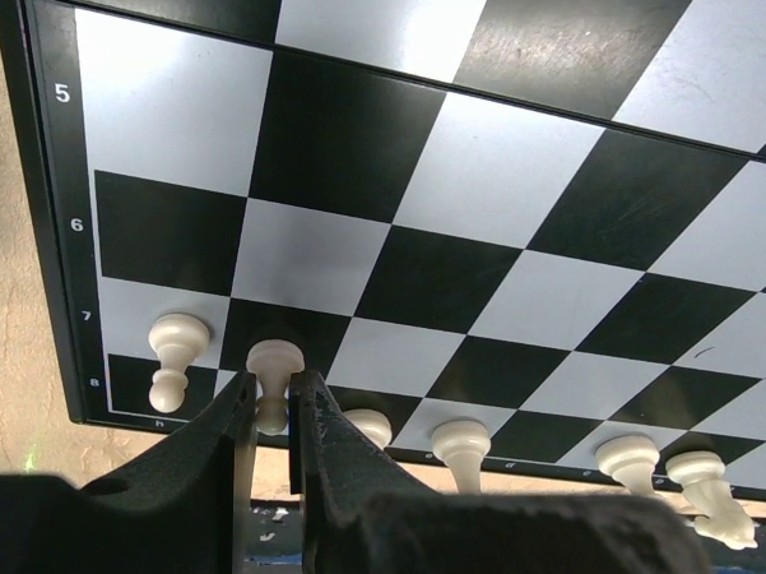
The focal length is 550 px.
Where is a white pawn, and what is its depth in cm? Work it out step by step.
Position in the image: (180, 332)
Edge pixels: (150, 402), (189, 316)
Apparent size = √((189 - 150)² + (402 - 316)²) = 94 px
Actual size ≈ 2.3 cm
Distance = focal length · actual size / apparent size = 550 · 2.3 / 94 = 13.5 cm
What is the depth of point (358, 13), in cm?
8.7
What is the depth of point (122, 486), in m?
0.071
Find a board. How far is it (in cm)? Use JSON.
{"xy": [479, 183], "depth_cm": 11.1}
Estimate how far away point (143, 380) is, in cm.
16.4
